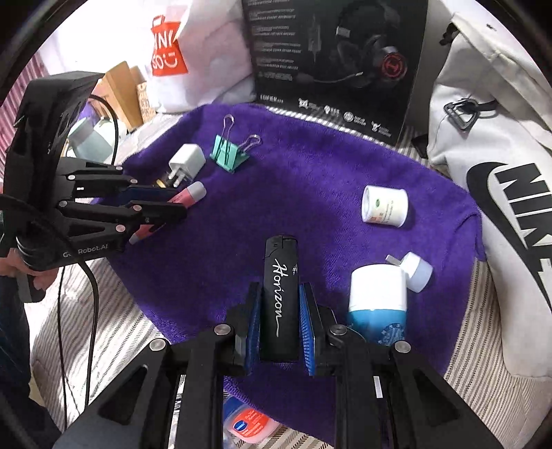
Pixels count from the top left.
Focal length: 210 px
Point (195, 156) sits 19.5 cm from the camera.
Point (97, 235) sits 9.3 cm from the camera.
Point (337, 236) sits 15.9 cm from the camera.
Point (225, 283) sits 15.0 cm from the camera.
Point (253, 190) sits 18.8 cm from the camera.
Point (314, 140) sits 19.0 cm from the camera.
